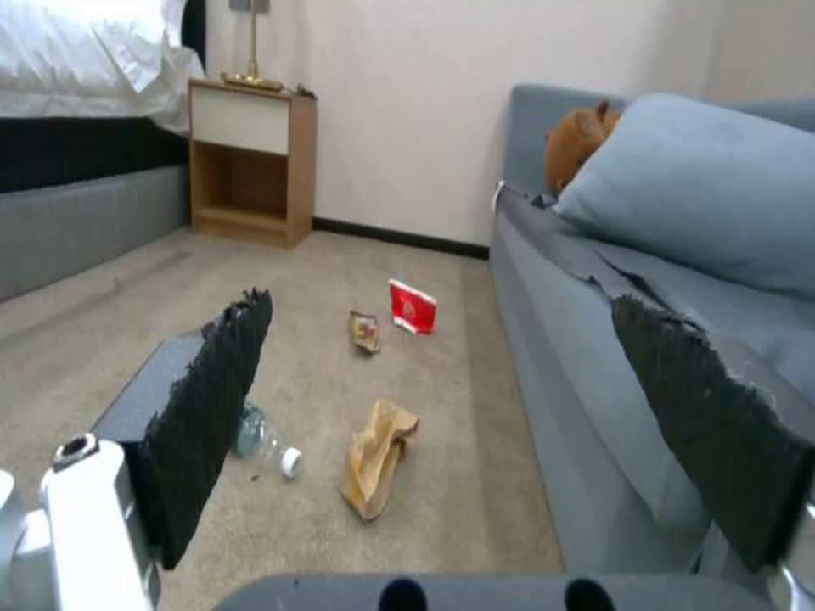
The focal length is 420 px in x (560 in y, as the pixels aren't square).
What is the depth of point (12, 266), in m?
0.993
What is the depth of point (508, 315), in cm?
119.9
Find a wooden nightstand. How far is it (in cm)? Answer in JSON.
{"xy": [253, 137], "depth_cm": 154.1}
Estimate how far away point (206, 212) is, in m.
1.643
